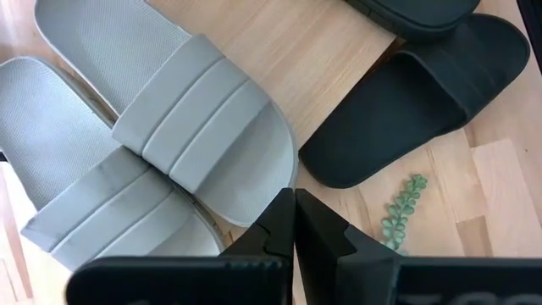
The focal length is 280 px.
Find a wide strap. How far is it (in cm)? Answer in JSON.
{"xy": [192, 110], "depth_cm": 19.3}
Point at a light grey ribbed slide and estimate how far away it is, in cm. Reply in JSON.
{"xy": [201, 124], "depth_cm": 19.5}
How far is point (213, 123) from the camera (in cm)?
19.6
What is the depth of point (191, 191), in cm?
20.5
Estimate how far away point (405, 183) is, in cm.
30.4
